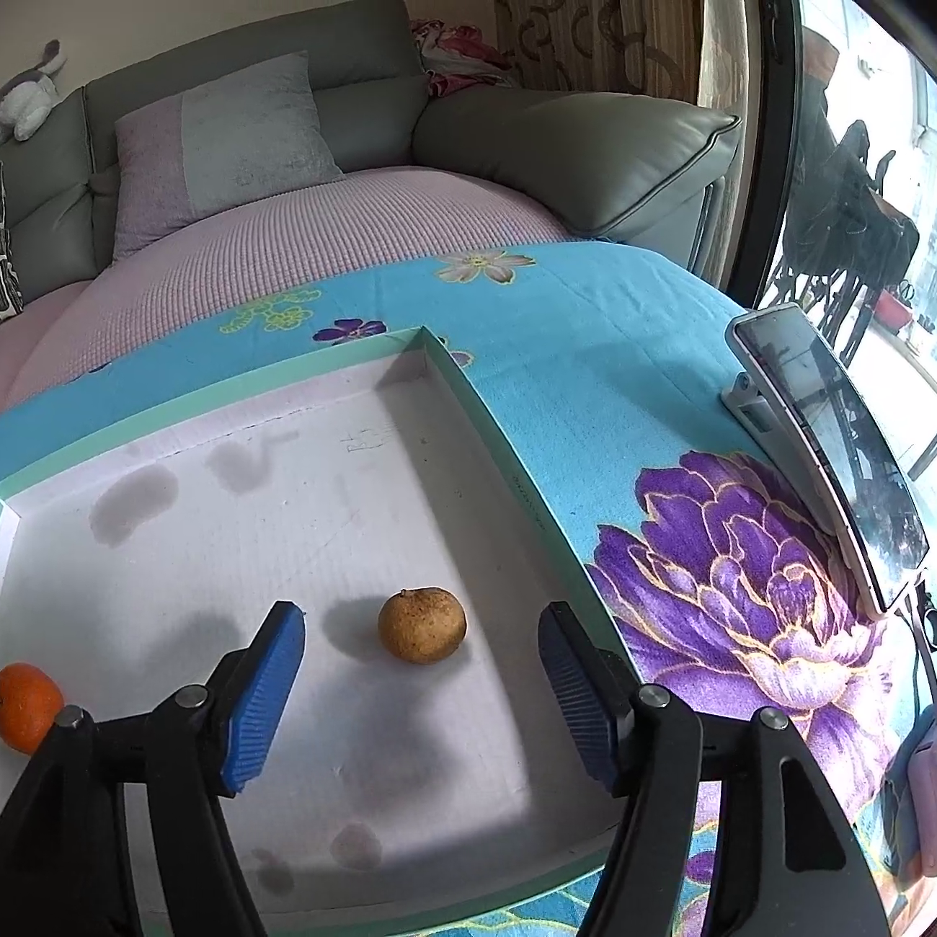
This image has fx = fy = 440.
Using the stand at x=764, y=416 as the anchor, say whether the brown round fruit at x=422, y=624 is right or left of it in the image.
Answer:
left
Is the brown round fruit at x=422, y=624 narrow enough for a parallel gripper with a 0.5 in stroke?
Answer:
no
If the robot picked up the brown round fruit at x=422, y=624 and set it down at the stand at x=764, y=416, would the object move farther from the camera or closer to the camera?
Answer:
farther
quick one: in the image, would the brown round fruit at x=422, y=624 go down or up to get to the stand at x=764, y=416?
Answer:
up
